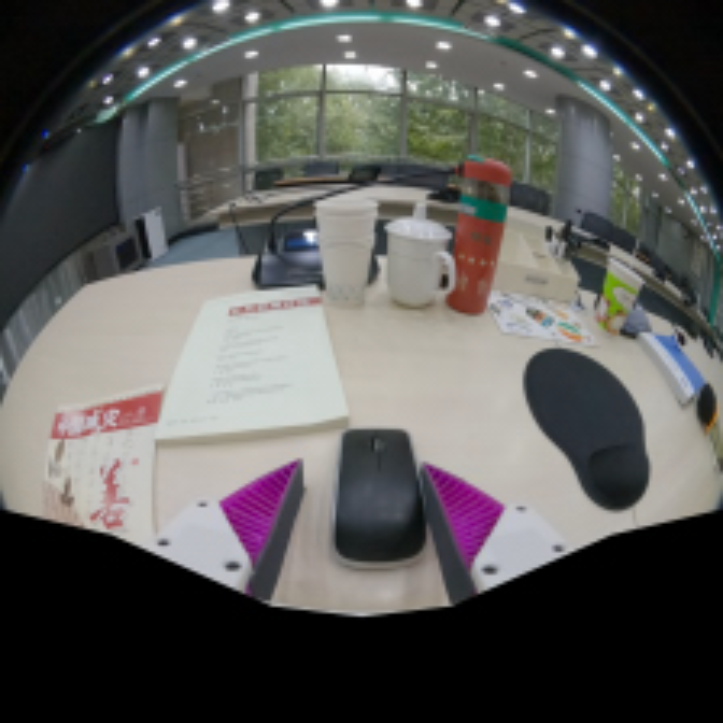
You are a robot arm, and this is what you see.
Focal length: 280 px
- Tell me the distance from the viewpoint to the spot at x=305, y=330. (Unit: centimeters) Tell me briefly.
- 32.3 cm from the camera.
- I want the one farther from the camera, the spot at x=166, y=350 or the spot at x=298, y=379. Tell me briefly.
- That would be the spot at x=166, y=350.
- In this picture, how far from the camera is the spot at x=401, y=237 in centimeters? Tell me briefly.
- Looks like 32.1 cm.
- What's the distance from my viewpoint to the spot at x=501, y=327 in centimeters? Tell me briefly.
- Approximately 36.2 cm.
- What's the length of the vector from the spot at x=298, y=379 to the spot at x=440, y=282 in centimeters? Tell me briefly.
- Looks like 23.8 cm.
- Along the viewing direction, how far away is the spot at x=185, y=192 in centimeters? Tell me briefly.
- It's about 377.7 cm away.
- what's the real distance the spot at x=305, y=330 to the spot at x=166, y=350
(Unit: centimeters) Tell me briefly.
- I'd say 19.3 cm.
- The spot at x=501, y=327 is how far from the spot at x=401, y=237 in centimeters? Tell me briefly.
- Approximately 18.6 cm.
